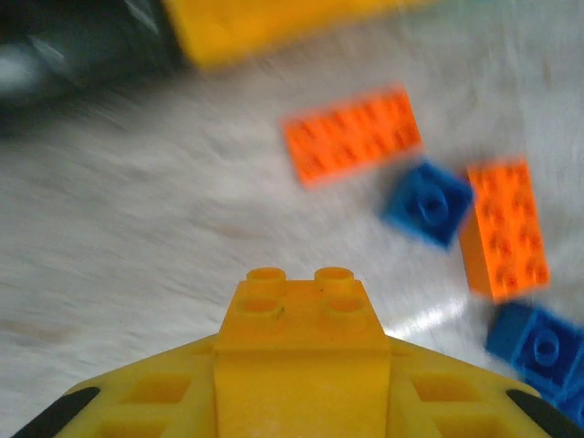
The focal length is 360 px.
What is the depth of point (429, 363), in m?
0.07
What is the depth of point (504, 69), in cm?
19.2
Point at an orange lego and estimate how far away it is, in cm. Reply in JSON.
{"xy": [502, 239], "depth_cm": 16.7}
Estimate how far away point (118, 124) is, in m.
0.17
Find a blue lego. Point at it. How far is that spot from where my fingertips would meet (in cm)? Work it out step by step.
Where the fingertips would meet: at (301, 354), depth ≈ 9.3 cm
Blue lego: at (431, 201), depth ≈ 16.4 cm
Forward = object depth - fingertip depth = 16.4 - 9.3 = 7.1 cm
Right of the fingertips ≈ 6.1 cm
Down from the fingertips ≈ -4.3 cm
Total distance = √(forward² + right² + down²) = √(7.1² + 6.1² + (-4.3)²) = 10.3 cm
